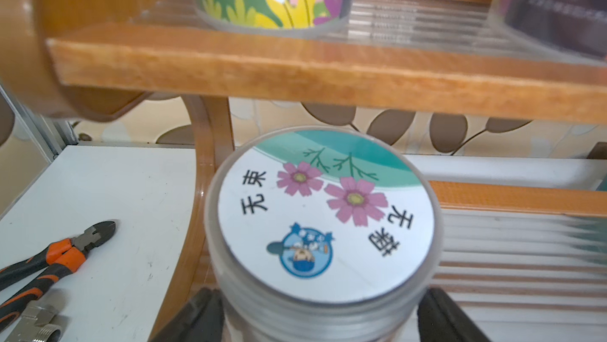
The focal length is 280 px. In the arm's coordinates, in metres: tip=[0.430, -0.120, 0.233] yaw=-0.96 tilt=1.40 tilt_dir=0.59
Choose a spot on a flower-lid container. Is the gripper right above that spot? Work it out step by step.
Flower-lid container: pixel (323, 217)
Going straight down, the gripper lands at: (322, 302)
Offset right in the image ≈ -0.003 m
Offset up in the image ≈ 0.008 m
Image right, in the arm's axes = (cos(yaw), sin(yaw)) = (cos(-0.96), sin(-0.96)) = (0.574, -0.819)
Image up, in the arm's axes = (-sin(yaw), cos(yaw)) = (0.819, 0.574)
Move = offset right · image right + offset up · image up = -0.003 · (0.574, -0.819) + 0.008 · (0.819, 0.574) = (0.005, 0.007) m
New position = tip + move = (0.430, -0.120) + (0.005, 0.007) = (0.435, -0.113) m
Distance to move = √(0.005² + 0.007²) = 0.009 m
Lined up (within 0.02 m)? 0.009 < 0.02, so yes
